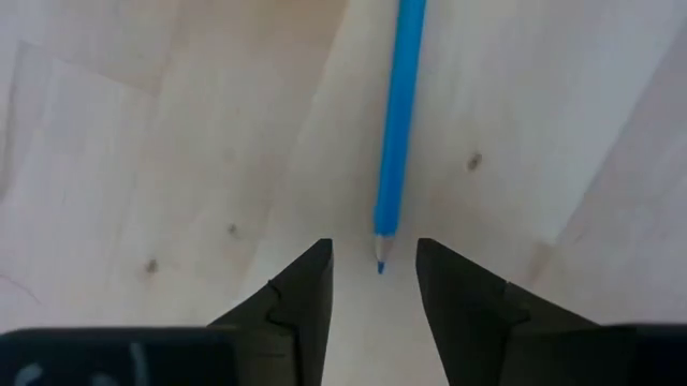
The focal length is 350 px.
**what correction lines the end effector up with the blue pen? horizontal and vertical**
right: 0.5 cm, up: 4.1 cm

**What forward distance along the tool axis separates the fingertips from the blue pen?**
1.1 cm

